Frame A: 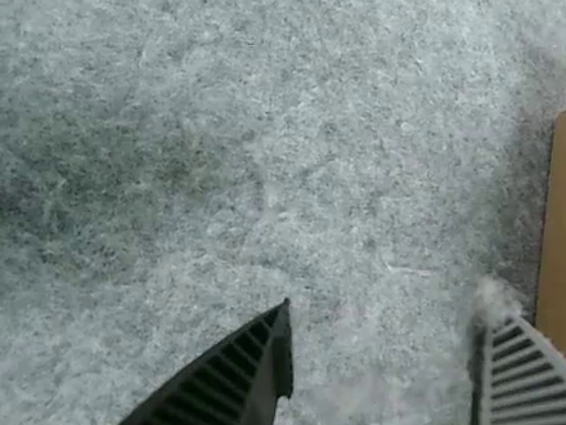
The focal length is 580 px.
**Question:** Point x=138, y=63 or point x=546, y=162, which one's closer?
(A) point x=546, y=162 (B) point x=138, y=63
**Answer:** B

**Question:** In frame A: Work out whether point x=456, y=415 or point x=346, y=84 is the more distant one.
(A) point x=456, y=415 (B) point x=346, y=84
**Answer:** B

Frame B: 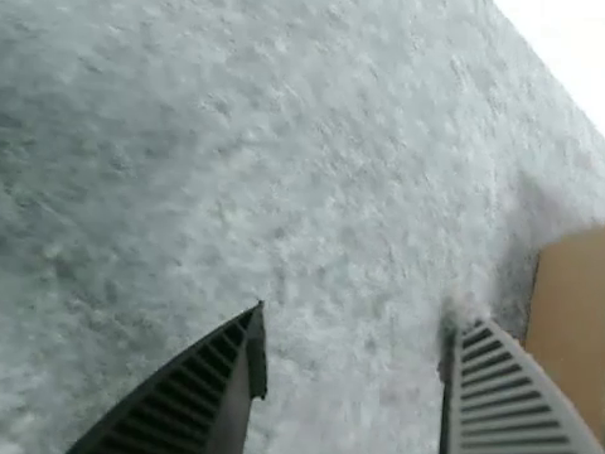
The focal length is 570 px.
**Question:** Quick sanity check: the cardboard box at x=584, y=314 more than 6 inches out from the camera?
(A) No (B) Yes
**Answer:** B

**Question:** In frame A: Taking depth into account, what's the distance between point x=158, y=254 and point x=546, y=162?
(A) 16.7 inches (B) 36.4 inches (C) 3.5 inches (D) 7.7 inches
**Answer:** D

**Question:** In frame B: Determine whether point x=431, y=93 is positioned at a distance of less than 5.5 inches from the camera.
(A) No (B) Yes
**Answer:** A

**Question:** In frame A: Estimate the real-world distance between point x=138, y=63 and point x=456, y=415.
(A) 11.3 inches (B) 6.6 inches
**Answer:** B

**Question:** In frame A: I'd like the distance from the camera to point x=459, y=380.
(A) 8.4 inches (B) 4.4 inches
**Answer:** A

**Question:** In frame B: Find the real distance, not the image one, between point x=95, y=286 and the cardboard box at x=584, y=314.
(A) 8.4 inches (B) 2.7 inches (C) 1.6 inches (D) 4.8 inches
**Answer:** A

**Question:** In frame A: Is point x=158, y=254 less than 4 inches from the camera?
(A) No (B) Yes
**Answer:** A

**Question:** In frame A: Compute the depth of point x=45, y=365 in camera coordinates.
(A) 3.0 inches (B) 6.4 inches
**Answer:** B

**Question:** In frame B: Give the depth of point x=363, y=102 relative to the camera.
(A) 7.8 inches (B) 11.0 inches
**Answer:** B

